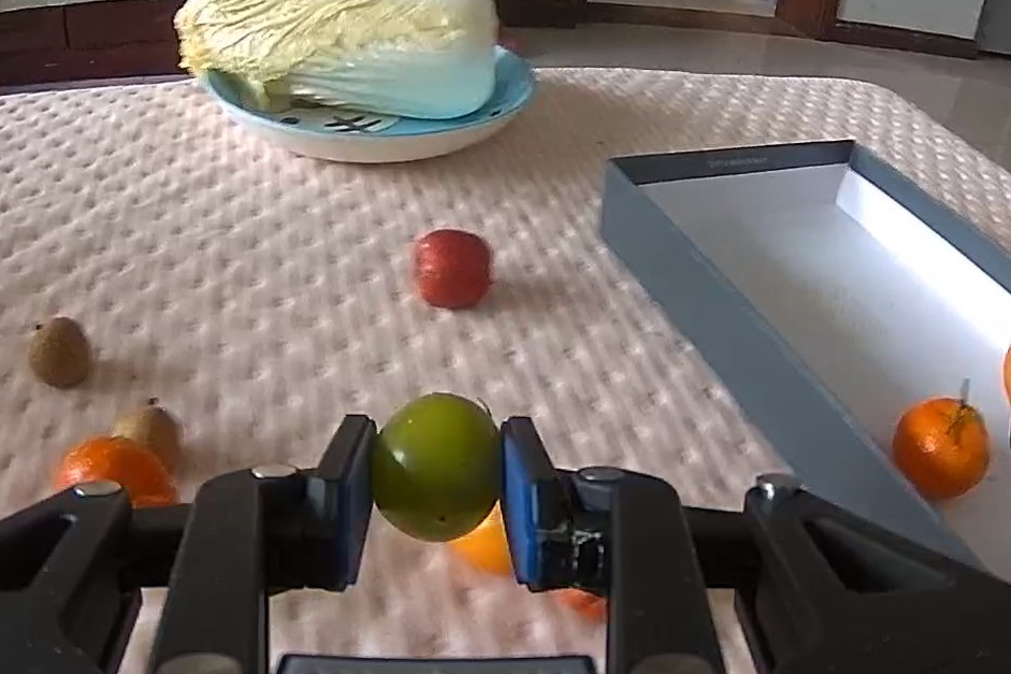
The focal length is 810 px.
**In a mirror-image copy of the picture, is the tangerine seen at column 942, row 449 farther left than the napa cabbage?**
Yes.

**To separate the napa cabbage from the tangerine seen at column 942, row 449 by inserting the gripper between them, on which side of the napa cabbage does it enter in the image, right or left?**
Right.

